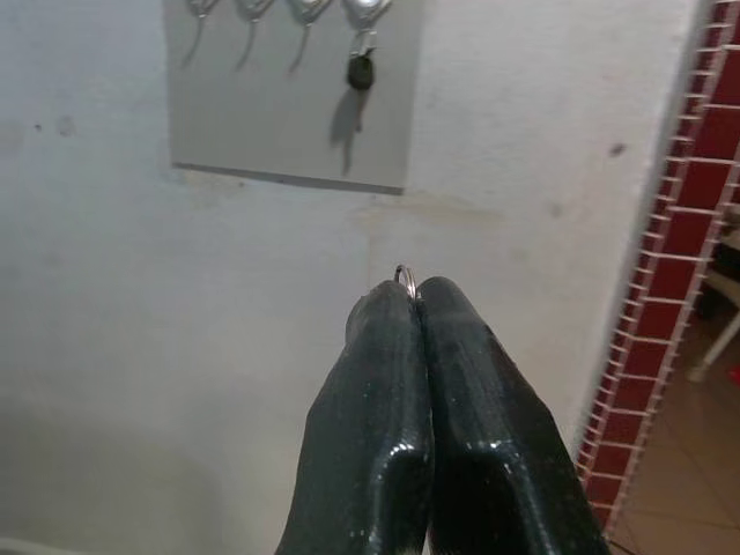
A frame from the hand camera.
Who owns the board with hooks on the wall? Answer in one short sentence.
I can't tell from the photo who owns it.
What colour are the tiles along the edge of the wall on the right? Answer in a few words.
Dark red
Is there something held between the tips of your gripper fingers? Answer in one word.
Yes
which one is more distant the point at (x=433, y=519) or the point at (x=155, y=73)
the point at (x=155, y=73)
